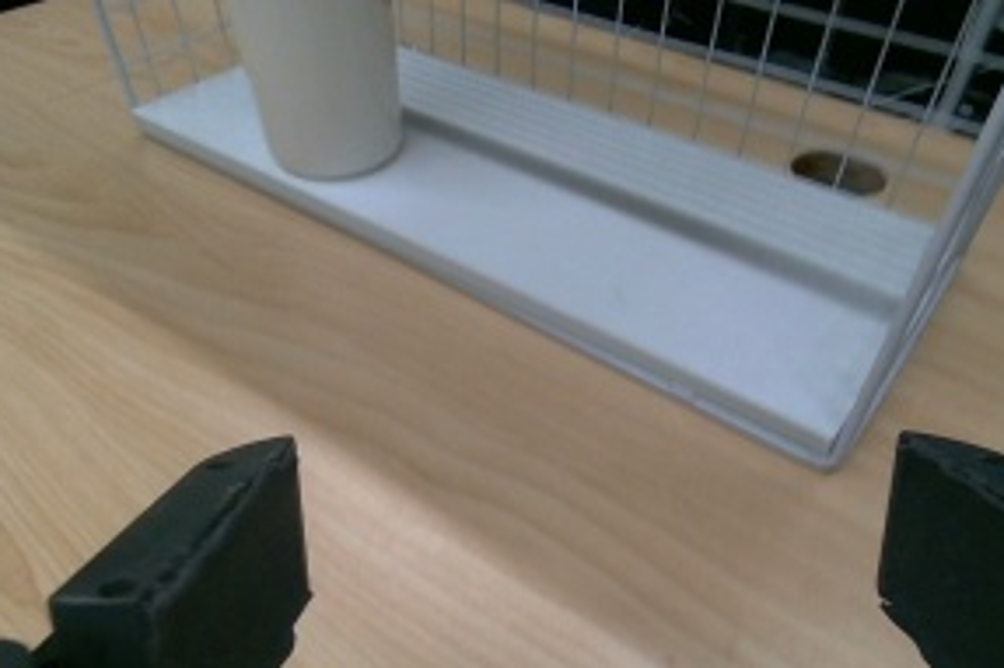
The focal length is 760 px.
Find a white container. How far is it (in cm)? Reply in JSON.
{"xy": [313, 43], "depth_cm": 30.6}
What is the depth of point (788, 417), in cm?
25.5
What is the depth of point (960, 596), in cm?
8.3
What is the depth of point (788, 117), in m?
0.44
